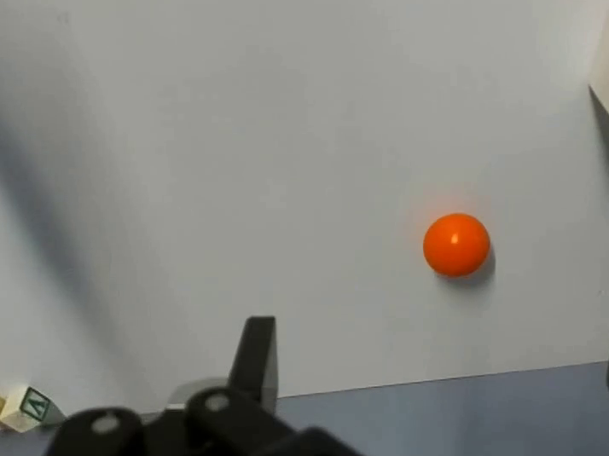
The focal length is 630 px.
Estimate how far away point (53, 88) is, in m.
0.429
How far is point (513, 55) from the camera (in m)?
0.415
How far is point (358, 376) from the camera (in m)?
0.635
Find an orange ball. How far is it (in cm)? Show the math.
Position in the image: (458, 240)
Endpoints: (423, 245), (490, 245)
Span in the image = 490 - 423 = 67 px
Real span ≈ 5.0 cm
Distance from the camera = focal length * real span / span in the image = 630 * 5.0 / 67 = 47.0 cm
